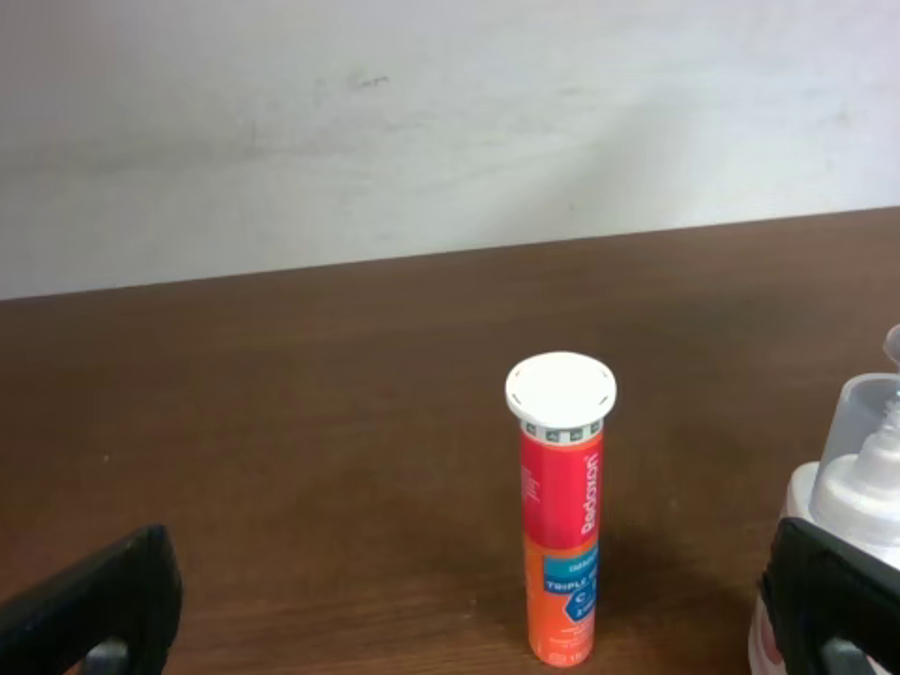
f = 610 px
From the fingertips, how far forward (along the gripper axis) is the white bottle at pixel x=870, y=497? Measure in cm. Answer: 7.5
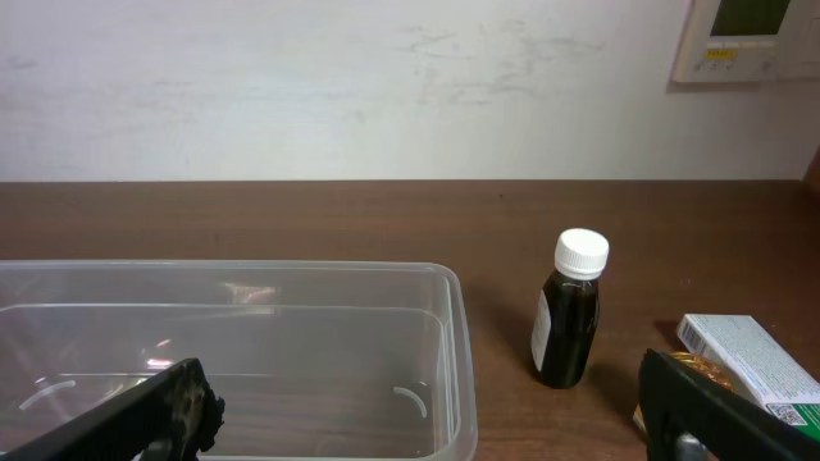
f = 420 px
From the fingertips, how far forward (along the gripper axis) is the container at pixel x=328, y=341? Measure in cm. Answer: 16.1
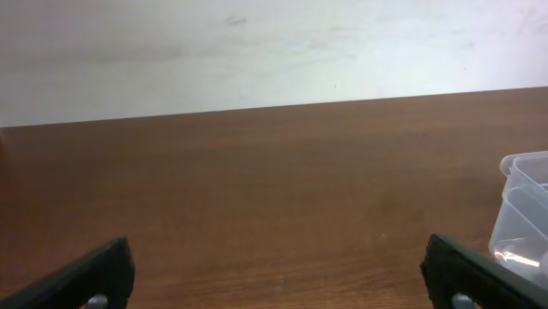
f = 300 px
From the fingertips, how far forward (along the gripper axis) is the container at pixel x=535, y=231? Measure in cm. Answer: 12.0
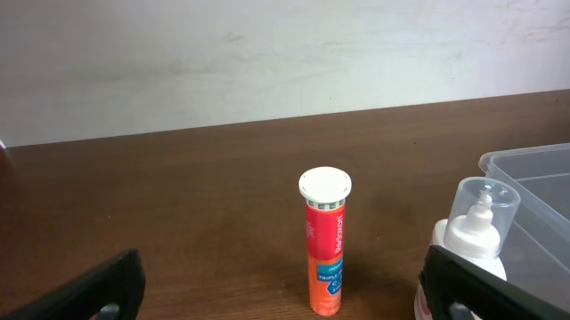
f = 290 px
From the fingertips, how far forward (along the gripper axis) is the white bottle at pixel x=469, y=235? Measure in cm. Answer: 7.6
